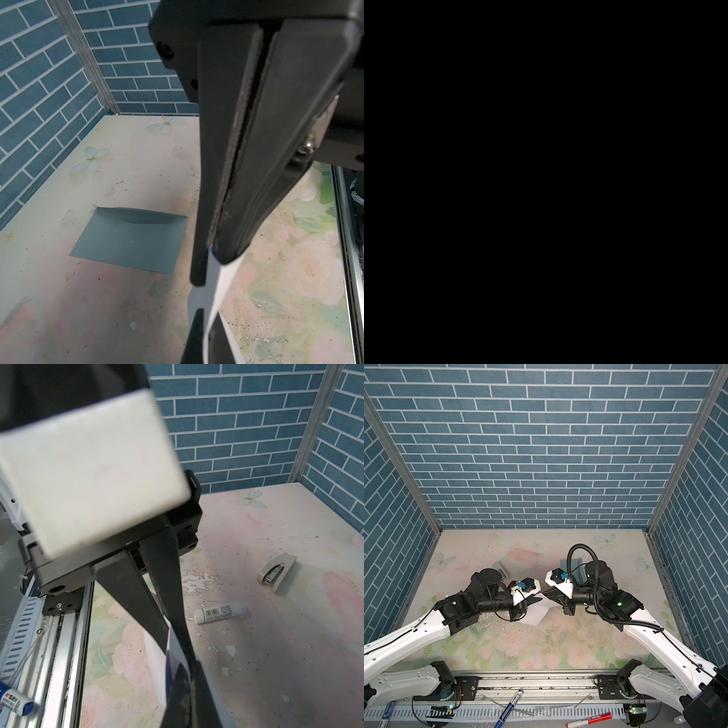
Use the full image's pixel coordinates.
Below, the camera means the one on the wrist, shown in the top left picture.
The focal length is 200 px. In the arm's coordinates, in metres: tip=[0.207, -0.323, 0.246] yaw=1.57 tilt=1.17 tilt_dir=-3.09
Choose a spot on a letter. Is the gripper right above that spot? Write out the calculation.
Letter: pixel (219, 283)
Where the gripper would land: (227, 360)
Error right in the image ≈ 0.010 m (measured parallel to the ground, though from here the point appears left of the landing spot)
Error up in the image ≈ 0.002 m
Image right, in the arm's axes = (cos(yaw), sin(yaw)) = (cos(1.57), sin(1.57)) = (0.001, 1.000)
Image up, in the arm's axes = (-sin(yaw), cos(yaw)) = (-1.000, 0.001)
Move = error right * image right + error up * image up = 0.010 * (0.001, 1.000) + 0.002 * (-1.000, 0.001) = (-0.002, 0.010) m
New position = tip + move = (0.207, -0.323) + (-0.002, 0.010) = (0.205, -0.313) m
Length of the move = sqrt((-0.002)^2 + 0.010^2) = 0.010 m
Lined up (within 0.02 m)? 0.010 < 0.02, so yes
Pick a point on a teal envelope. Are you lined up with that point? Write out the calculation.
Teal envelope: pixel (130, 239)
Where the gripper would land: (227, 360)
Error right in the image ≈ -0.179 m
Error up in the image ≈ 0.187 m
Image right, in the arm's axes = (cos(yaw), sin(yaw)) = (cos(1.57), sin(1.57)) = (0.001, 1.000)
Image up, in the arm's axes = (-sin(yaw), cos(yaw)) = (-1.000, 0.001)
Move = error right * image right + error up * image up = -0.179 * (0.001, 1.000) + 0.187 * (-1.000, 0.001) = (-0.187, -0.179) m
New position = tip + move = (0.207, -0.323) + (-0.187, -0.179) = (0.020, -0.502) m
Length of the move = sqrt((-0.187)^2 + (-0.179)^2) = 0.259 m
Lined up (within 0.02 m)? 0.259 >= 0.02, so no
